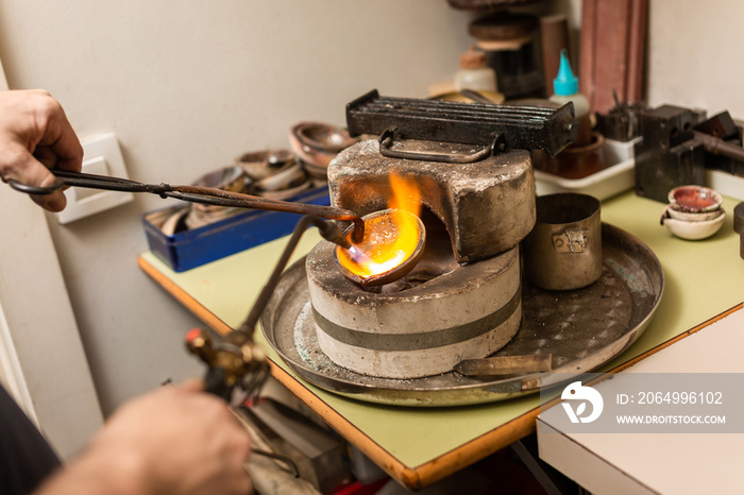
length the black tool at 463,121 please
(in meters) -> 0.23 m.
What depth does the camera see the blue plastic box at (meters)? -> 1.33 m.
what depth is the metal tray at 539,331 at
(in meters) -> 1.09 m.
Okay, and how long is the metal tray at 539,331 (meters)? -> 0.36 m.
Distance of the blue plastic box at 223,233 relative to the black tool at 463,121 (meters)? -> 0.36 m.
I'm trying to figure out if the black tool at 463,121 or the white tray at 597,180 is closer to the camera. Which? -> The black tool.
